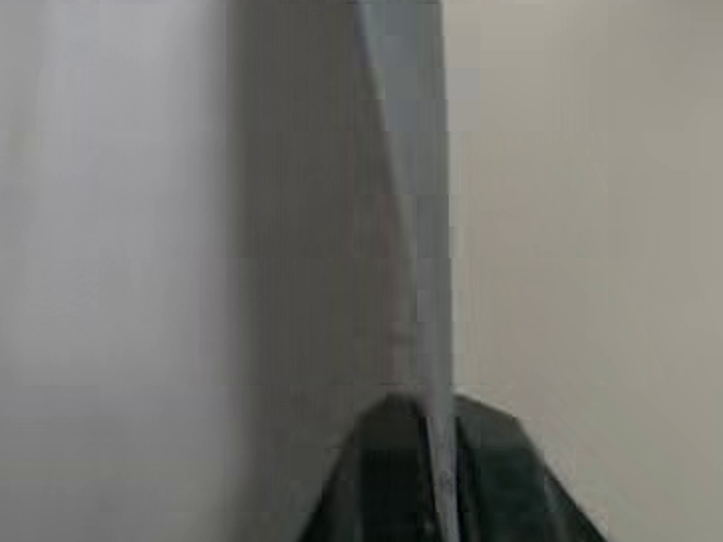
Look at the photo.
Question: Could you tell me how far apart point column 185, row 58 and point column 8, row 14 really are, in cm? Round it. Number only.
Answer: 4

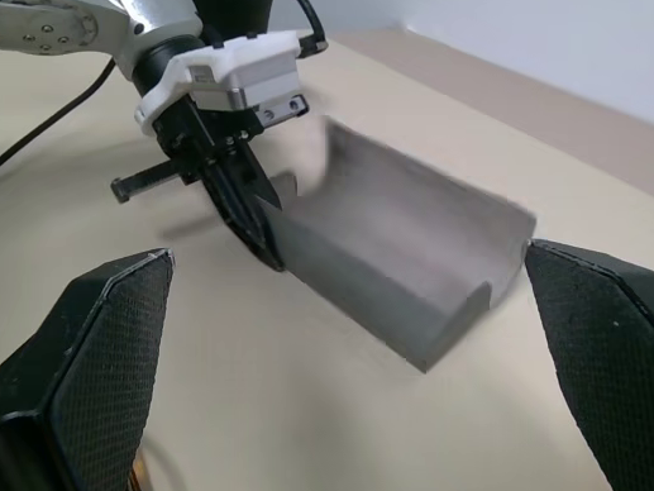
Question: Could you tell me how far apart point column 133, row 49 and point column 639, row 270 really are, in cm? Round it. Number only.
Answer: 26

